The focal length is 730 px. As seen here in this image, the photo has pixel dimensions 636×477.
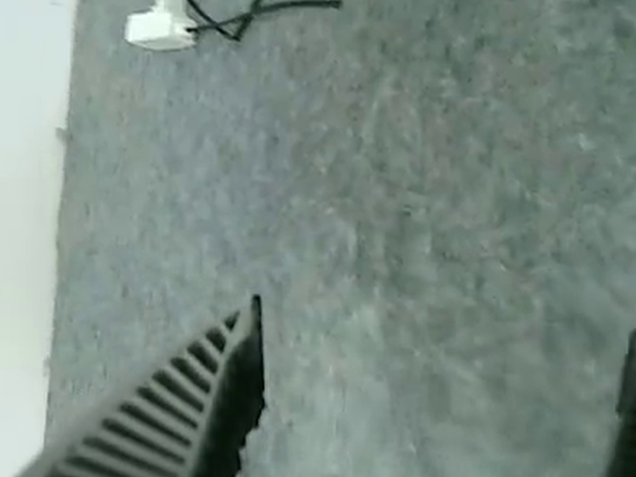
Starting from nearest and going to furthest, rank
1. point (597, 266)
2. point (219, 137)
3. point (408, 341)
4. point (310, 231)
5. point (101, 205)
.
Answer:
point (597, 266) → point (408, 341) → point (310, 231) → point (219, 137) → point (101, 205)

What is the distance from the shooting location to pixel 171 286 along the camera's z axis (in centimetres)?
47.5

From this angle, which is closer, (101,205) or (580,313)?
(580,313)

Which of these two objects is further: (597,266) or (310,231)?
(310,231)

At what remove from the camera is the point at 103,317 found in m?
0.519

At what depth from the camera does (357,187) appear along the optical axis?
38.4cm

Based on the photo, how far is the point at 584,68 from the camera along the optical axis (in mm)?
313

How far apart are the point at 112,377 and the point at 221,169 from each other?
0.528 feet

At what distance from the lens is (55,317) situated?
56.3 centimetres

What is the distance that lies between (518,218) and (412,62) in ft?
0.345

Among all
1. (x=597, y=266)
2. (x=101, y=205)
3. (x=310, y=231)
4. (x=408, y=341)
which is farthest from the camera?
(x=101, y=205)

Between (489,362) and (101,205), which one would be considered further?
(101,205)

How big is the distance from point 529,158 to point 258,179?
172mm

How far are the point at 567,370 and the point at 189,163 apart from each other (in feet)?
0.927

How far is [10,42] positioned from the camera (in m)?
0.600

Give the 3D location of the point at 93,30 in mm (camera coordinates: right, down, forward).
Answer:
(-185, -172, 599)

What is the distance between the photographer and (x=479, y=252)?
33.2cm

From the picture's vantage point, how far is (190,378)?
0.338 ft

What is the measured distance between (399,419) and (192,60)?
0.288 m

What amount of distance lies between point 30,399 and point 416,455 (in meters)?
0.344

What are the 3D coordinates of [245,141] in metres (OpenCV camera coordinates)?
(-0.045, -0.060, 0.451)

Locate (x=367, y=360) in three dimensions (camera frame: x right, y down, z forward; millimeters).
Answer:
(24, 60, 363)

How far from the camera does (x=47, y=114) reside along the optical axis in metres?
0.614
